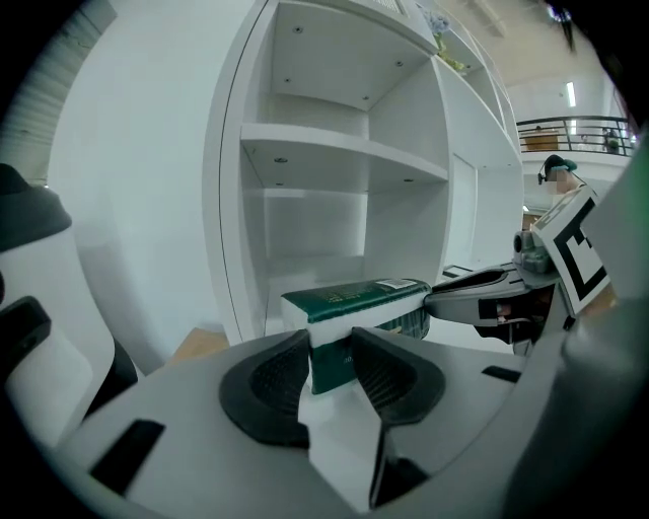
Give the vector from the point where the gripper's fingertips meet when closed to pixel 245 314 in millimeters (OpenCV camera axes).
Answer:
(-86, 2, 25)

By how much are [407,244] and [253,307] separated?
0.264 metres

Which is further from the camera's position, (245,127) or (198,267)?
(198,267)

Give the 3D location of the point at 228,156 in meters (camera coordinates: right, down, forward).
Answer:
(-0.076, -0.079, 0.094)

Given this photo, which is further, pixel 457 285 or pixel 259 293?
pixel 259 293

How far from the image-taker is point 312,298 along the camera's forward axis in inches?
4.29

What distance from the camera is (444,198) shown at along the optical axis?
18.0cm

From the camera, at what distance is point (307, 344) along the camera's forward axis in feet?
0.305

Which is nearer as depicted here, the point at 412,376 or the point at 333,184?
the point at 412,376

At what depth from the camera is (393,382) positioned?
58mm

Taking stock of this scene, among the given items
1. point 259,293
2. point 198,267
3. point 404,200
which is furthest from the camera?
point 198,267

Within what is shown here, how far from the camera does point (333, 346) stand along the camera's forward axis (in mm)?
98

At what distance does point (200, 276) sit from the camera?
0.995 feet

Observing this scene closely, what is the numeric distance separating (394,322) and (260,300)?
175 millimetres

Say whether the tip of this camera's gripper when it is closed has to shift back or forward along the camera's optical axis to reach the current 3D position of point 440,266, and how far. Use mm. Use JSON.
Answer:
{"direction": "forward", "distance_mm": 92}

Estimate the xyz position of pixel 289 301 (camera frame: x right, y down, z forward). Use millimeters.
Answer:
(-28, 33, 112)

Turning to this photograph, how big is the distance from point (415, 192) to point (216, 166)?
27.7 centimetres

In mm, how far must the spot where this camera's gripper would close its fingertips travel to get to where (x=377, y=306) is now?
35

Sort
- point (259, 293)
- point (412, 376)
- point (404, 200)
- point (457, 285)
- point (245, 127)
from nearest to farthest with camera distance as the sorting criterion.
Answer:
point (412, 376)
point (245, 127)
point (457, 285)
point (259, 293)
point (404, 200)

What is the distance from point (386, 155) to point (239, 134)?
0.137 meters

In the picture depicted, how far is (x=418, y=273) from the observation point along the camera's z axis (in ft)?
0.785

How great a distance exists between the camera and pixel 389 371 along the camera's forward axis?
6.2 cm

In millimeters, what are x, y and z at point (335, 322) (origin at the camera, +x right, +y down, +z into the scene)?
(6, 44, 99)

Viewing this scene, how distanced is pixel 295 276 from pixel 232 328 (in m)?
0.238

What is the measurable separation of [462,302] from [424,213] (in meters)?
0.164

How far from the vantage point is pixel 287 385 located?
6.9 cm

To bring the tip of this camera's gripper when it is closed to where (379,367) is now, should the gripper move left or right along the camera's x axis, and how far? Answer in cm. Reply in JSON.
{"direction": "right", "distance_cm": 2.1}
